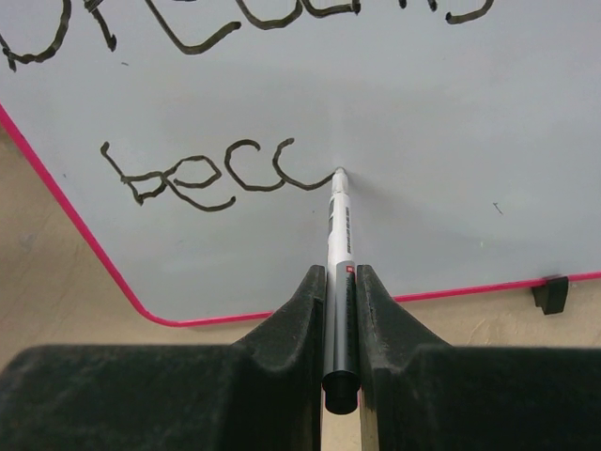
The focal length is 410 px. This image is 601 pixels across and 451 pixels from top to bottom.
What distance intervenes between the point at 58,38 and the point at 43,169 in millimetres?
71

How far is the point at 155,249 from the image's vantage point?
0.25 m

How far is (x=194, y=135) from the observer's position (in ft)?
0.68

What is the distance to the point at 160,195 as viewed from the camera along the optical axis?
23.0 cm

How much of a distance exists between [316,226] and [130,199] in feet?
0.34

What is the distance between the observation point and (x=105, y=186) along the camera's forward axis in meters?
0.23

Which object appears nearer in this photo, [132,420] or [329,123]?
[132,420]

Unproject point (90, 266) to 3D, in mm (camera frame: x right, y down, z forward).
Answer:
(-169, 33, 349)

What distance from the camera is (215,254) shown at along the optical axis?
9.96 inches

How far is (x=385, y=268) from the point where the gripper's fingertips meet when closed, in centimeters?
11.1

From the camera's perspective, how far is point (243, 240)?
0.24 meters

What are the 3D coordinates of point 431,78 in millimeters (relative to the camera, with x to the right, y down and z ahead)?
(60, -67, 180)

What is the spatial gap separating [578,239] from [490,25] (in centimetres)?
14.6

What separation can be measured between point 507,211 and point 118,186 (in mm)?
214

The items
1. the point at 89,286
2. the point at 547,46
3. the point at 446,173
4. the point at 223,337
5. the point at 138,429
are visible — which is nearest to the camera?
the point at 138,429

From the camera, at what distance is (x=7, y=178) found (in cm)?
38.4

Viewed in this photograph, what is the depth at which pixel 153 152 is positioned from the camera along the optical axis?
21.3 cm

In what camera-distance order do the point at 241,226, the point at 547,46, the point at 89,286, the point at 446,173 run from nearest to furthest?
the point at 547,46 → the point at 446,173 → the point at 241,226 → the point at 89,286

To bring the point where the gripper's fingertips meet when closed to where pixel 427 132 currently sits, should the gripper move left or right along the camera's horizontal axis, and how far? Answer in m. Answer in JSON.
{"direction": "right", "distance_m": 0.047}

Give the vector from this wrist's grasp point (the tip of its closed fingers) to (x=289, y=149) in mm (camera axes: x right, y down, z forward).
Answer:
(-20, -56, 59)

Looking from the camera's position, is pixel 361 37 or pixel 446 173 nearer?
pixel 361 37

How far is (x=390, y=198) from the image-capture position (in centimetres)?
22.1

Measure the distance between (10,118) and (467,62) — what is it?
0.698 feet

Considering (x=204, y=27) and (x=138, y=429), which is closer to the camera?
(x=138, y=429)

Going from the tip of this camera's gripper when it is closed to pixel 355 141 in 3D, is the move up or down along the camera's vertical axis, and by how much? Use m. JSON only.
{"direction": "up", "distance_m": 0.060}

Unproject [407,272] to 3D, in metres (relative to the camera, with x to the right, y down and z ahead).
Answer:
(0.069, 0.030, 0.255)

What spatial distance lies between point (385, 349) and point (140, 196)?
0.19m
